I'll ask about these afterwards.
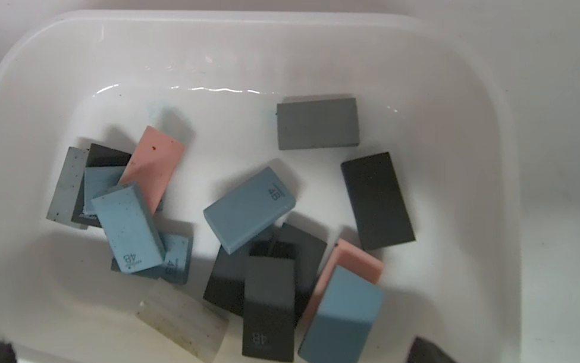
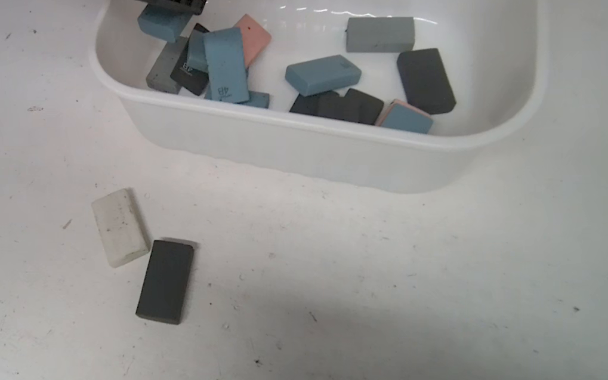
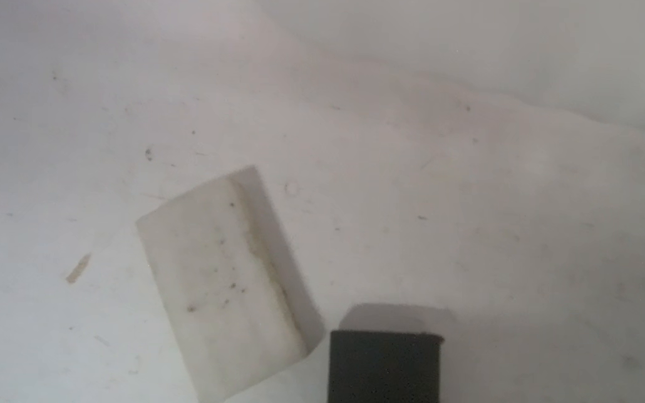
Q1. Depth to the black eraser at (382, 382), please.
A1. The black eraser at (382, 382) sits about 3.5 in away.

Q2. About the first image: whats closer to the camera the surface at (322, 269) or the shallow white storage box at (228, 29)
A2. The shallow white storage box at (228, 29).

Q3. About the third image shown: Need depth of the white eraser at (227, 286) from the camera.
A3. Around 3.8 in.

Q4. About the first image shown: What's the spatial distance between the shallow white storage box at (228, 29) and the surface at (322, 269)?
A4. Around 5.1 in, point to point.

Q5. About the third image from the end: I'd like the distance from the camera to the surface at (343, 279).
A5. I'd say 8.4 in.

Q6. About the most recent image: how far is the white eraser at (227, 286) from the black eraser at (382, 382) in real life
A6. My estimate is 1.6 in.

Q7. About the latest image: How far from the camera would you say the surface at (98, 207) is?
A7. That's 4.6 in.

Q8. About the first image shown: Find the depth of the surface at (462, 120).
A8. Maybe 7.9 in.

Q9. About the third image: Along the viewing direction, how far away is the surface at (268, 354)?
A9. 3.7 in from the camera.

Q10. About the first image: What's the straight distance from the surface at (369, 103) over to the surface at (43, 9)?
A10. Best guess: 9.6 in.

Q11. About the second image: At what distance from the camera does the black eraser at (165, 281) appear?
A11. Estimated at 8.6 in.

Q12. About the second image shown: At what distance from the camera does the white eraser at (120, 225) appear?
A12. Approximately 9.2 in.

